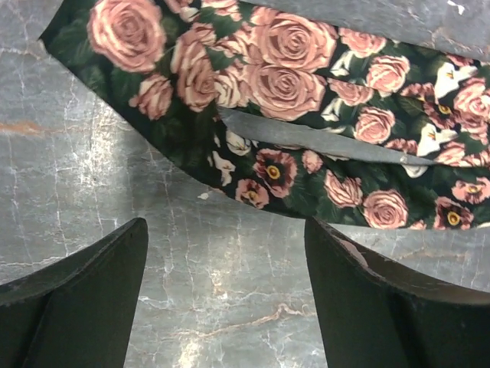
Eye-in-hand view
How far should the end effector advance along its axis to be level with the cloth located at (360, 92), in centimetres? About 5.2cm.
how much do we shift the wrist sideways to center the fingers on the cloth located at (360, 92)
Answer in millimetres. 65mm to the right.
